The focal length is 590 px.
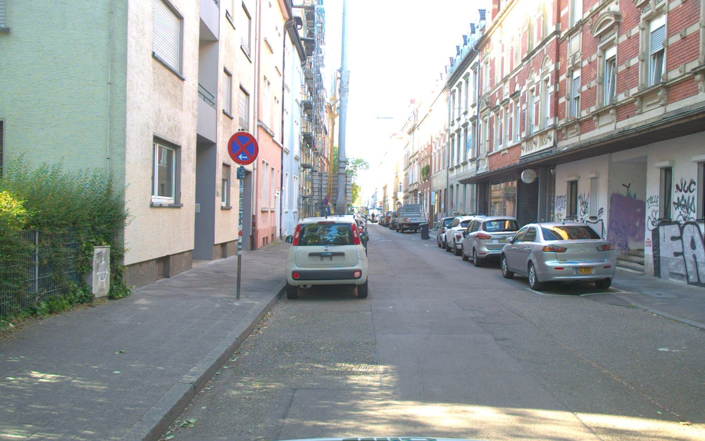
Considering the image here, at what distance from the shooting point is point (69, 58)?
1003 cm

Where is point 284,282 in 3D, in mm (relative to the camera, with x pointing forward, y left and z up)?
(13239, 1651, -1387)

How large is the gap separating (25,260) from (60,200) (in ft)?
3.68

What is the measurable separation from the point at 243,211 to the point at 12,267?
16.1 m

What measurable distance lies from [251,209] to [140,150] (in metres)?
12.4

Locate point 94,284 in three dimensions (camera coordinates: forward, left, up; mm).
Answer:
(8982, 3995, -973)

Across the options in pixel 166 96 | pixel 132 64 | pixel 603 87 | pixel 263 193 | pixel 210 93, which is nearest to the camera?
pixel 132 64

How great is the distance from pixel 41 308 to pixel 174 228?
5.50m

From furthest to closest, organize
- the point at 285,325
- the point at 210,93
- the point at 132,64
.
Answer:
the point at 210,93
the point at 132,64
the point at 285,325

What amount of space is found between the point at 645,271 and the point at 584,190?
4.89m

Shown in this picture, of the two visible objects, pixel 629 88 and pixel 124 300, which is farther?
pixel 629 88

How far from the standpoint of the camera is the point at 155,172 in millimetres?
12028

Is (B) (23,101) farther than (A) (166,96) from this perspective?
No

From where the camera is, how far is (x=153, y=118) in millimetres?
11451

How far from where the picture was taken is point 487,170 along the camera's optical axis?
35.4 meters

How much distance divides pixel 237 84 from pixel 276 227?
36.7 ft

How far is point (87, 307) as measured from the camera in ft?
28.4

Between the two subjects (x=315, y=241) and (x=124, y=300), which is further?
(x=315, y=241)

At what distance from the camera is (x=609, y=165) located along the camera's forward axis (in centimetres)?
1877

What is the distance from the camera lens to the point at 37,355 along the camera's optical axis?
19.7ft

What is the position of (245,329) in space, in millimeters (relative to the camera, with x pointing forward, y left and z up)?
(7995, 1528, -1439)

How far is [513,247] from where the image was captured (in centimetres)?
1578

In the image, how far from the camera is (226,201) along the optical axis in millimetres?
18929
